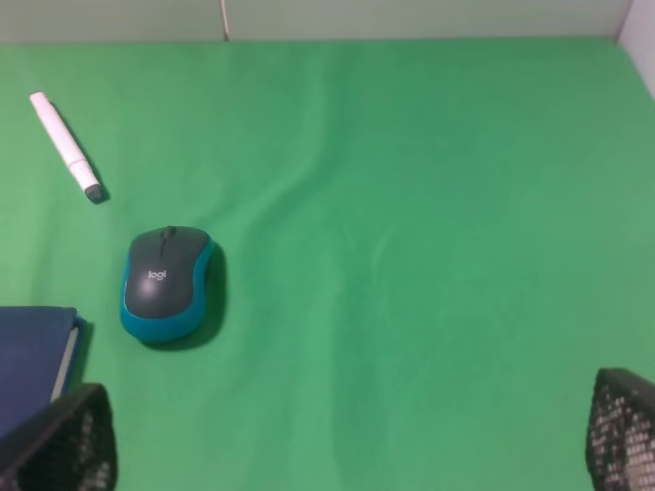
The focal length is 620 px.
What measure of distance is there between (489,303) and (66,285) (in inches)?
11.97

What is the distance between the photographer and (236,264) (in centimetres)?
46.6

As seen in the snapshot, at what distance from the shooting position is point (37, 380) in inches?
15.32

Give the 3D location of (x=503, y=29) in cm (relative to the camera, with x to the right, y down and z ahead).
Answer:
(18.6, -23.4, 67.6)

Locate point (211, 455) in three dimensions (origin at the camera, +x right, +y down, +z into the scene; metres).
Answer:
(-0.070, 0.124, 0.372)

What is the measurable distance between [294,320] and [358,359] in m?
0.05

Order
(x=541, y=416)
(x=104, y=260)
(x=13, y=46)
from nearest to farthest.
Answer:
(x=541, y=416)
(x=104, y=260)
(x=13, y=46)

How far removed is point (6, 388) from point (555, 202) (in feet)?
1.39

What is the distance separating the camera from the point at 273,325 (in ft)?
1.42

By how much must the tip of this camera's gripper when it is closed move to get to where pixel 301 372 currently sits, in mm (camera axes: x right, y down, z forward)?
(-21, 53, 288)

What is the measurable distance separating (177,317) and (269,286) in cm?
7.5

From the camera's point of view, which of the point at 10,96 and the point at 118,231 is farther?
the point at 10,96

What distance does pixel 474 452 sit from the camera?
37.6 cm

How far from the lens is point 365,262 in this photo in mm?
470

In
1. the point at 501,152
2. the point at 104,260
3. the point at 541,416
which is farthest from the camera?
the point at 501,152

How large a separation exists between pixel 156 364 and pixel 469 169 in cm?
30.5

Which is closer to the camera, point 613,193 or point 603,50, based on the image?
point 613,193

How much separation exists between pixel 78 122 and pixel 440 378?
1.294 feet

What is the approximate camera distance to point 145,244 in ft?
1.43

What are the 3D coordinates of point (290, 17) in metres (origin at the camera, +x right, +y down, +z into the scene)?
(-0.041, -0.237, 0.650)

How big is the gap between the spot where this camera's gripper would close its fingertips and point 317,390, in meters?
0.29

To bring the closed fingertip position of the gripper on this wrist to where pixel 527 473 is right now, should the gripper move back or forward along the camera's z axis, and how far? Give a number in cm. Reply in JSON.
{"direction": "forward", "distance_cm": 24.8}

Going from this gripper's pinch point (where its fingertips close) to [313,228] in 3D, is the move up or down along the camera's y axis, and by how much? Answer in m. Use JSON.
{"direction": "up", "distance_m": 0.044}

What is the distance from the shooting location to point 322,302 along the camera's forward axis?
445 mm

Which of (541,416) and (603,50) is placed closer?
(541,416)

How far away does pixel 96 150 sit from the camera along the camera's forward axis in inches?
21.46

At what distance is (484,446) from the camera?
379 millimetres
